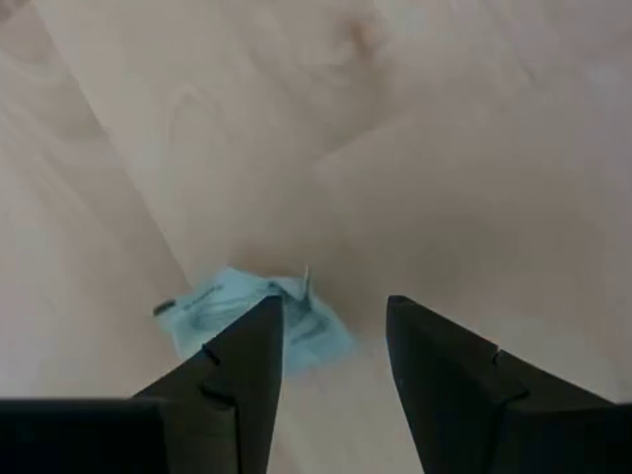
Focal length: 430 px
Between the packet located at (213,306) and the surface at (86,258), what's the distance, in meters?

About 0.046 m

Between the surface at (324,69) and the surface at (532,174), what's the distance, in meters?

About 0.060 m

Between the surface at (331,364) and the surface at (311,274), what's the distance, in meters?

About 0.029 m

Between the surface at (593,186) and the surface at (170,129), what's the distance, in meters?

About 0.113 m

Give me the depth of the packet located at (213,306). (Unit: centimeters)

About 12.8 cm

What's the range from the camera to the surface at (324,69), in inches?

About 4.4 in

